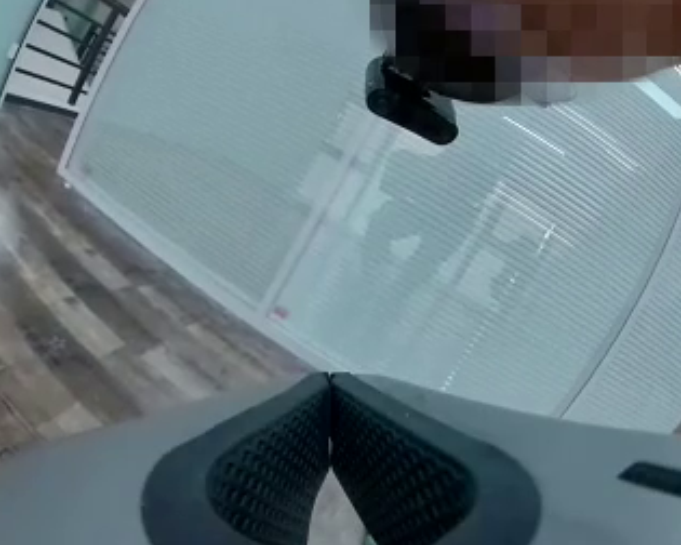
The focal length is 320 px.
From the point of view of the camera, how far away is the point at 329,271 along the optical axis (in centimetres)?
98.5

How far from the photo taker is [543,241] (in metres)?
0.90

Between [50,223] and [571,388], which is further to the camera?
[571,388]

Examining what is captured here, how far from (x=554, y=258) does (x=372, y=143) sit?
2.144 feet

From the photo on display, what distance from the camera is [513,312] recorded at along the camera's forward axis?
0.95 meters

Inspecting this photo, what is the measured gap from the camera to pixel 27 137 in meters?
1.11

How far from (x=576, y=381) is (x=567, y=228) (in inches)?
20.62

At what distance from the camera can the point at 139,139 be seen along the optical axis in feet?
3.18

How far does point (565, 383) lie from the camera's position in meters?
0.98

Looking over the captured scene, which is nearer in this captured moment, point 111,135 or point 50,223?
point 50,223

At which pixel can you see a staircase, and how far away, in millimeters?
(70, 24), 1392 millimeters

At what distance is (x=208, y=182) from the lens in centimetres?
96.9

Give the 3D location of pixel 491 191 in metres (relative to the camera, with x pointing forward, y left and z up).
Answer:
(0.881, -0.442, 0.226)

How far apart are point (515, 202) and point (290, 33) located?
2.824 feet

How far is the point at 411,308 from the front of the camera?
981mm

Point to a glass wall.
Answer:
(286,102)

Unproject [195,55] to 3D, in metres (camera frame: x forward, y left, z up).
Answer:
(0.884, 0.490, 0.719)

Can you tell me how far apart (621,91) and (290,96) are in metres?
1.06
